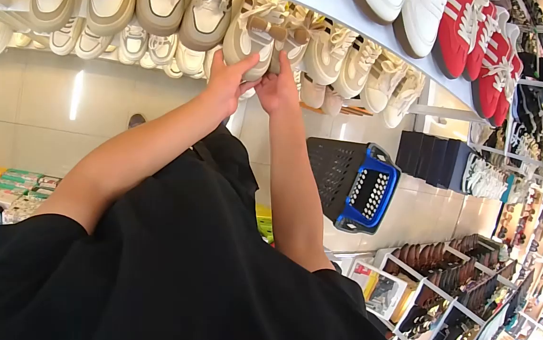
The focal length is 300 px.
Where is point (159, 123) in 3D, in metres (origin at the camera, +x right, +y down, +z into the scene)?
(-0.168, -0.071, 0.420)

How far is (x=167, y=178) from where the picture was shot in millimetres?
397

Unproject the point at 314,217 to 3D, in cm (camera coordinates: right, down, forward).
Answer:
(7.7, 8.2, 50.4)

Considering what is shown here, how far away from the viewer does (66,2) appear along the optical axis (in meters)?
0.380

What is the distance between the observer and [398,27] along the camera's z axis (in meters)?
0.359

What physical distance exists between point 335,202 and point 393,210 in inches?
69.25

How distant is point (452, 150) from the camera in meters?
1.718

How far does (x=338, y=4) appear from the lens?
1.060ft

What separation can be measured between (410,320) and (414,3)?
2.284 metres

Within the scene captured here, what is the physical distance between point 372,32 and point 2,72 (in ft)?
5.201

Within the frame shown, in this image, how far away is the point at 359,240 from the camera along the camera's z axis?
2.279 metres

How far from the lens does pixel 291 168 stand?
20.67 inches

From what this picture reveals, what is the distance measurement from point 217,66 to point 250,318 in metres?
0.418

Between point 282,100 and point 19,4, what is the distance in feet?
1.922

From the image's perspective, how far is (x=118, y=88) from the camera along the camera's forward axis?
1.252m

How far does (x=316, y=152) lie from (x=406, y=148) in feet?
3.203

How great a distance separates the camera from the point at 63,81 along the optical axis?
1.117 m

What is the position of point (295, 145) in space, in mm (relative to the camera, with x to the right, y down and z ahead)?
(45, -43, 535)
